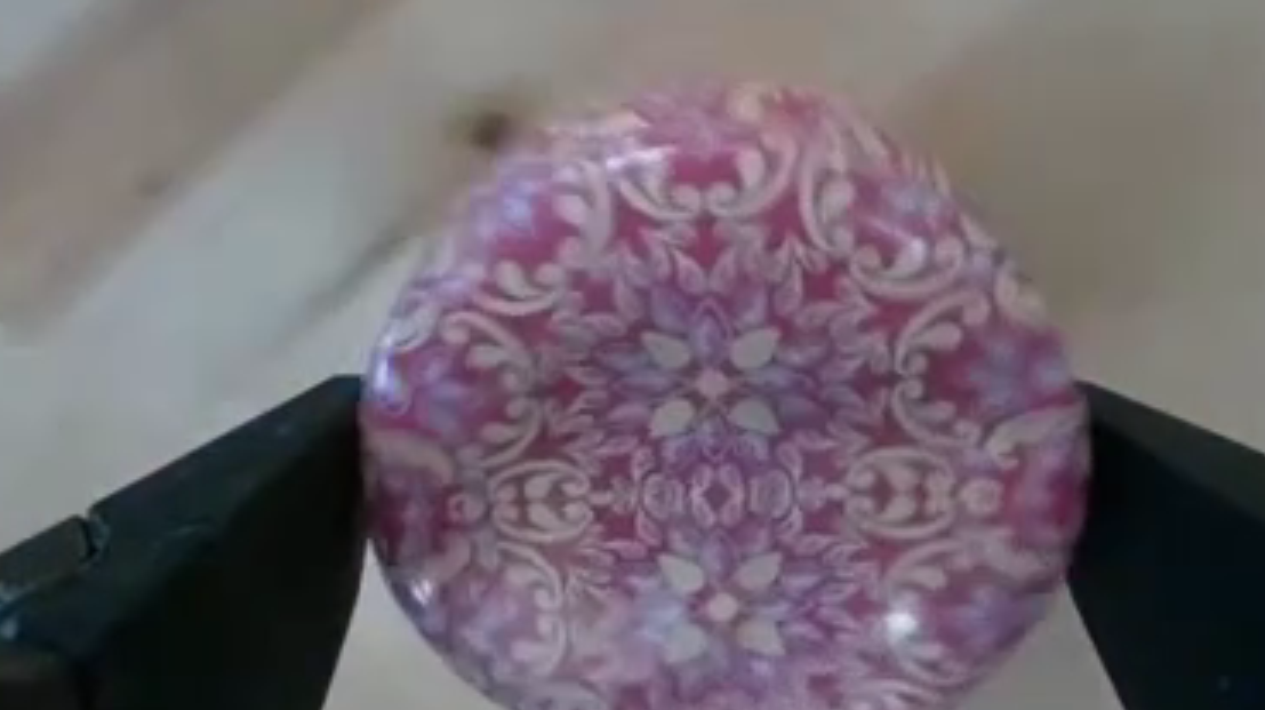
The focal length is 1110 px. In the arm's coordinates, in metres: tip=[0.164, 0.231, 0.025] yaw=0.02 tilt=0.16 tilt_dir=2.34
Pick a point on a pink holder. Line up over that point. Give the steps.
Pink holder: pixel (725, 416)
Going straight down, the gripper lands at: (717, 456)
Offset right in the image ≈ 0.000 m
Offset up in the image ≈ 0.012 m
Image right, in the arm's axes = (cos(yaw), sin(yaw)) = (cos(0.02), sin(0.02)) = (1.000, 0.020)
Image up, in the arm's axes = (-sin(yaw), cos(yaw)) = (-0.020, 1.000)
Move = offset right × image right + offset up × image up = 0.000 × (1.000, 0.020) + 0.012 × (-0.020, 1.000) = (0.000, 0.012) m
Goal = tip + move = (0.164, 0.231) + (0.000, 0.012) = (0.164, 0.243) m
Distance to move = √(0.000² + 0.012²) = 0.012 m
Lined up before moving (within 0.02 m)? 0.012 < 0.02, so yes
